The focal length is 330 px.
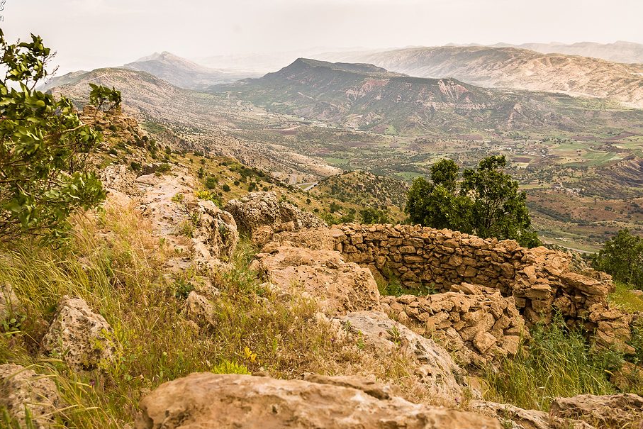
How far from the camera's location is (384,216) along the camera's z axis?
137 feet

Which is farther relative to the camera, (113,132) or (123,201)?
(113,132)

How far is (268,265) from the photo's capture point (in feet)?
29.1

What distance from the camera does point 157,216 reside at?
7.63 meters

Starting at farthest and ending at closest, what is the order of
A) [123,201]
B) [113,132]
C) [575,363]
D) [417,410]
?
1. [113,132]
2. [123,201]
3. [575,363]
4. [417,410]

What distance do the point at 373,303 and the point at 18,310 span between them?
6.75 meters

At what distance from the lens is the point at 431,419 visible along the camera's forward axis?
7.44ft

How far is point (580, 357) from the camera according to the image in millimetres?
7768

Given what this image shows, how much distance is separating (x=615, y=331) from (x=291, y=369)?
9863 millimetres

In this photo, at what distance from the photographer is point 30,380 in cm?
279

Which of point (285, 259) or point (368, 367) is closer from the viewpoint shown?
point (368, 367)

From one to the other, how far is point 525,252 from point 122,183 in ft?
45.3

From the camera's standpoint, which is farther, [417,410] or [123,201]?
[123,201]

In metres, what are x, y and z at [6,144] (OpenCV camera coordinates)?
(-3.24, -0.72, 3.39)

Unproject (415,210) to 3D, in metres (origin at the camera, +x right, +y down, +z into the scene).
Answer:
(8.07, -0.35, 28.54)

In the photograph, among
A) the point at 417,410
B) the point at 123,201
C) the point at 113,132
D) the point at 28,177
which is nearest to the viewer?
the point at 417,410

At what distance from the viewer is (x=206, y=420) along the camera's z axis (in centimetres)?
233

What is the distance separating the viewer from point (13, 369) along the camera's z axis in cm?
296

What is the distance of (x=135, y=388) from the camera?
338 centimetres

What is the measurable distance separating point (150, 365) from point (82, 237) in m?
2.82

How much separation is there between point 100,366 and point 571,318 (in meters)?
12.2

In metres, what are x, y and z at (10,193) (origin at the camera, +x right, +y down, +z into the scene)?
(-4.56, -0.31, 4.85)

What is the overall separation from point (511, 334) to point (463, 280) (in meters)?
4.11
